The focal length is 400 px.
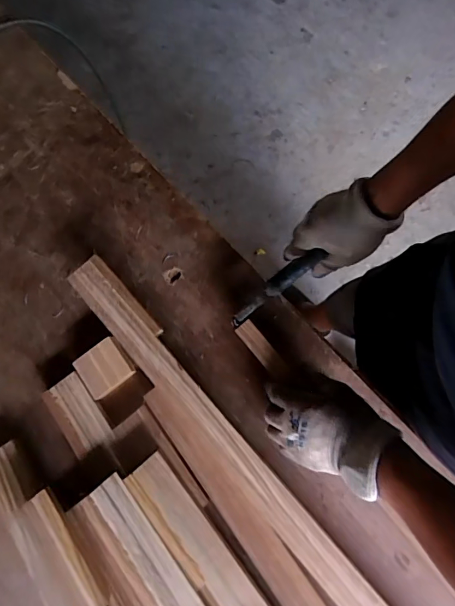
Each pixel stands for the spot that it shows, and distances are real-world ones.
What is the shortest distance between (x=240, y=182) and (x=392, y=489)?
1.13 metres

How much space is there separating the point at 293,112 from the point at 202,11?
1.786 feet

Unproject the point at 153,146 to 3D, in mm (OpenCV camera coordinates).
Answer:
(-272, -594, 1404)

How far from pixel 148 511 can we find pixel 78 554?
8.9 cm

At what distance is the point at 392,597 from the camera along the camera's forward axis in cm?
53.7

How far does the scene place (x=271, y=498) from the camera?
0.52 m

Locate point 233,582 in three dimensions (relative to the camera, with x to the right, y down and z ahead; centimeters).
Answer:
(0.7, 30.3, 51.2)

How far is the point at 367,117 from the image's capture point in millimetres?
1361

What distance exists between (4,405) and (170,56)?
1345 mm

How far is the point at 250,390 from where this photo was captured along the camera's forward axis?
1.932 feet

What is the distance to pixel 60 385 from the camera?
57.2 cm

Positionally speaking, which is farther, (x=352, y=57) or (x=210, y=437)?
(x=352, y=57)

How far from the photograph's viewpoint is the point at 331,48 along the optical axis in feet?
4.51

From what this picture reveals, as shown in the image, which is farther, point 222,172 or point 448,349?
point 222,172

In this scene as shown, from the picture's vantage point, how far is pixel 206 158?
1.39 metres

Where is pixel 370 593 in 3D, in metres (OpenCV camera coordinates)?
(0.162, 0.316, 0.517)

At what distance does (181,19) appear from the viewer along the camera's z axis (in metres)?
1.39

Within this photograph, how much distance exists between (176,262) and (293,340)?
0.21 metres

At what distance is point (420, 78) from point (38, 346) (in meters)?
1.46

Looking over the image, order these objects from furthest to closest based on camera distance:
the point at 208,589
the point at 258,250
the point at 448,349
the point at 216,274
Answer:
the point at 258,250
the point at 216,274
the point at 208,589
the point at 448,349

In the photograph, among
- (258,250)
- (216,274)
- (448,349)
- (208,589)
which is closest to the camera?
(448,349)

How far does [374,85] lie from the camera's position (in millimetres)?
1352

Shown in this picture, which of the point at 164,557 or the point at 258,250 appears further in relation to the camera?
the point at 258,250
